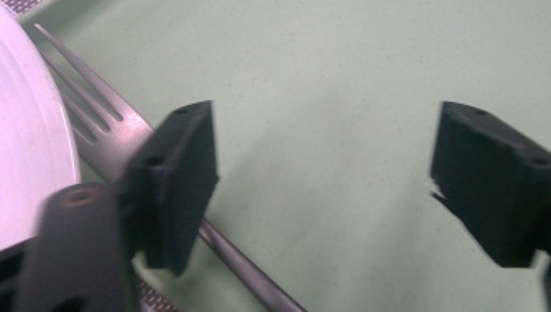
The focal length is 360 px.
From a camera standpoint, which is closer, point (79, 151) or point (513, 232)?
point (513, 232)

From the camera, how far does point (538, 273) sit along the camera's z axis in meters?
0.135

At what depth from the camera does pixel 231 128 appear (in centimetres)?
14.0

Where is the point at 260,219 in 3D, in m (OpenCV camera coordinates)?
(-0.005, 0.023, 0.131)

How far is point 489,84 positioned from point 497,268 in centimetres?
8.2

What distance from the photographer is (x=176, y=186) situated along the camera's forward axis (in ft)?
0.267

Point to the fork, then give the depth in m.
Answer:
(245, 270), 0.124 m

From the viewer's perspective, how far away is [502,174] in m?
0.079

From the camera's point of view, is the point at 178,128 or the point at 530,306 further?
the point at 530,306

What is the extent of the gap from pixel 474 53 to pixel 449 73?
0.019 meters

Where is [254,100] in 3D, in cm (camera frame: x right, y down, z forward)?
(-0.8, -2.2, 14.4)

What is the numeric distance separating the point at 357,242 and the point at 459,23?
0.117 m

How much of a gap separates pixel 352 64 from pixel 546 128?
0.312ft

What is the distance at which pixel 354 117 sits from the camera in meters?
0.146

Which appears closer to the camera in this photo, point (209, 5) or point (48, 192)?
point (48, 192)

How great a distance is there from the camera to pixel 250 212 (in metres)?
0.131

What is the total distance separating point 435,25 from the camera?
6.45 inches

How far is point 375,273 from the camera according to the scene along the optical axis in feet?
0.425
